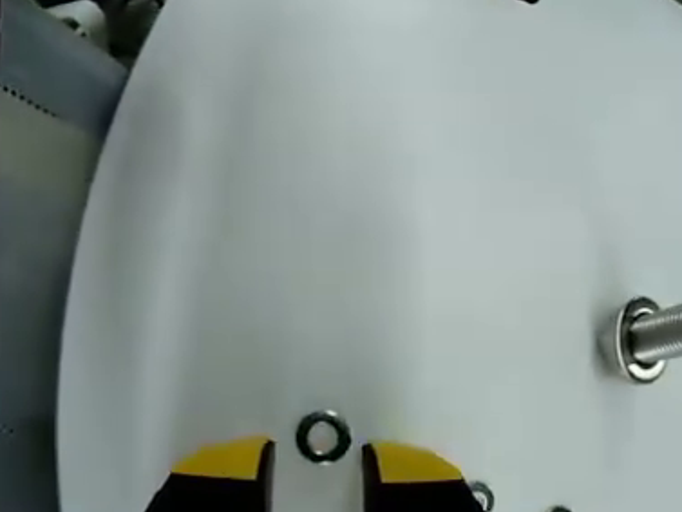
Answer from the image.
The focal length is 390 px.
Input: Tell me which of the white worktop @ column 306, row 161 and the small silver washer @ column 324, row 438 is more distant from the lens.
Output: white worktop
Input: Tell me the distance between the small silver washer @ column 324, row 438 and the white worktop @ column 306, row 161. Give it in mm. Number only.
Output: 109
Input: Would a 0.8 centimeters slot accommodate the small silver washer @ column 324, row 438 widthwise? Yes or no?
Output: no
